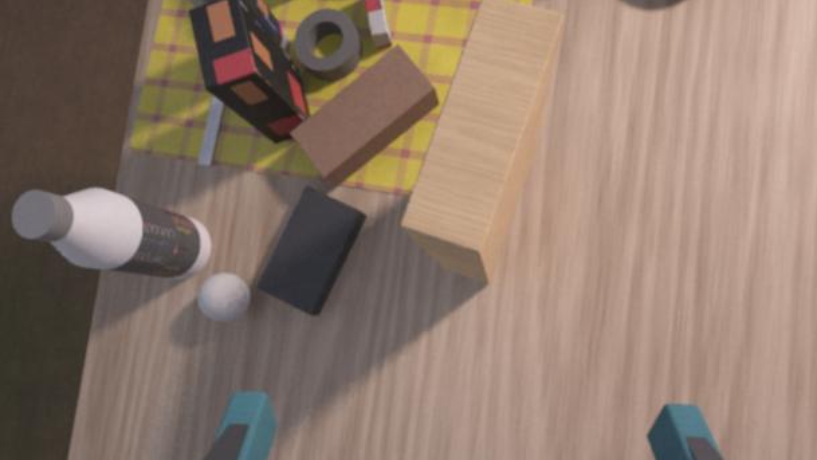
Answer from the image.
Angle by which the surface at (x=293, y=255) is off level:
0 degrees
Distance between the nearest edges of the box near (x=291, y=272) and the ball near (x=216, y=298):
0.9 centimeters
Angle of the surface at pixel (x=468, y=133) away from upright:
90 degrees
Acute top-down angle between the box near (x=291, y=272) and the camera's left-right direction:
64 degrees
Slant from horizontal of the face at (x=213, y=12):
0 degrees
